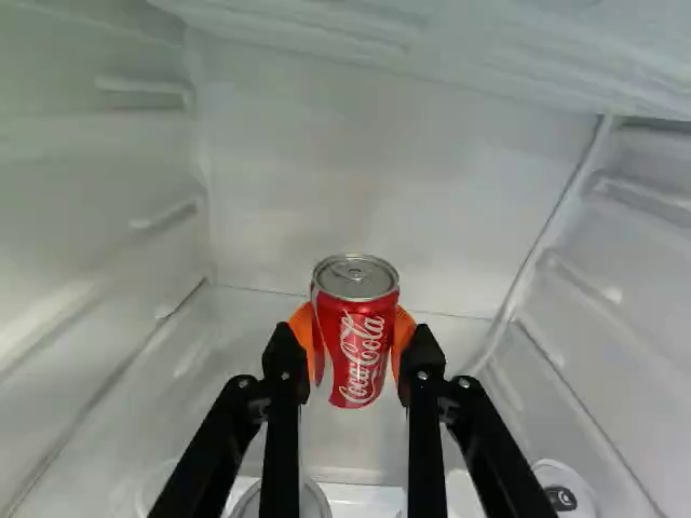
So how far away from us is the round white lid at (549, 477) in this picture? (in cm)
19.1 centimeters
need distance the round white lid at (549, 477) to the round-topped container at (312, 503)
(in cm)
17.8 centimeters
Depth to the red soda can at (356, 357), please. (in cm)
14.8 centimeters
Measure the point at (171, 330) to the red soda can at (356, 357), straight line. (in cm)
19.6 centimeters
